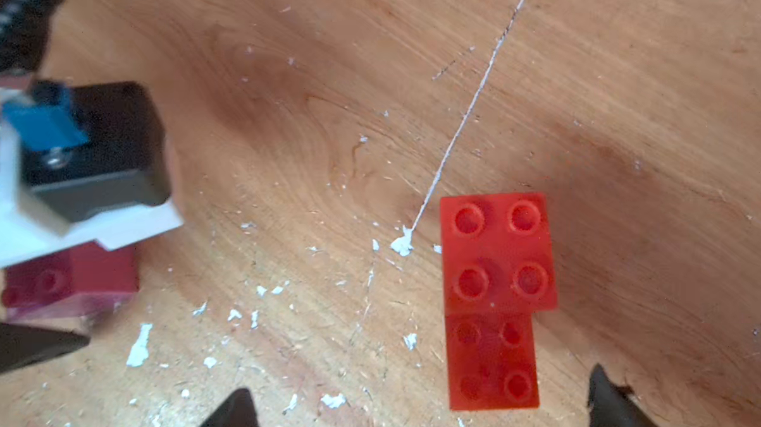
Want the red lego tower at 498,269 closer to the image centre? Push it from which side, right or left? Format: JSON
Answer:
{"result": "right"}
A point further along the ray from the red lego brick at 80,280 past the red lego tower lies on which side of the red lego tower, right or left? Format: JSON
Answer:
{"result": "right"}
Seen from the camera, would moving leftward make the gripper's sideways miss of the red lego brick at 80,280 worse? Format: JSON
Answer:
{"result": "no"}
